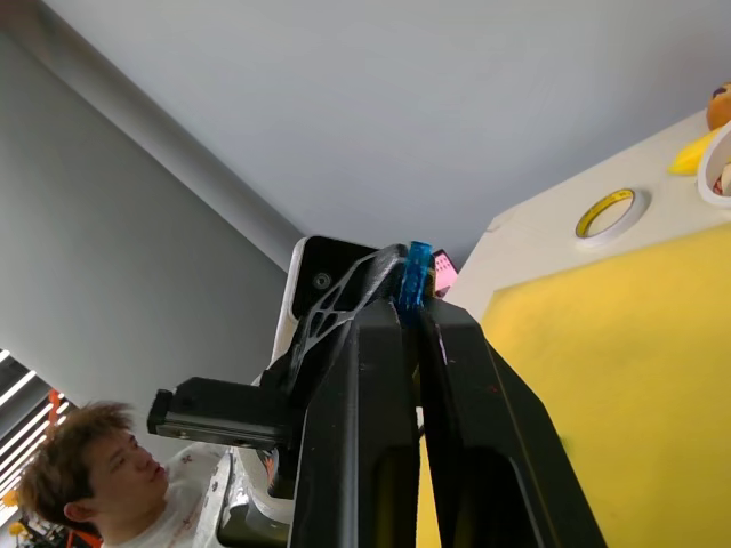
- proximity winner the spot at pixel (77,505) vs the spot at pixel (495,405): the spot at pixel (495,405)
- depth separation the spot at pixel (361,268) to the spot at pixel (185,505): 78 cm
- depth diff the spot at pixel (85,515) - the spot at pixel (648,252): 41 cm
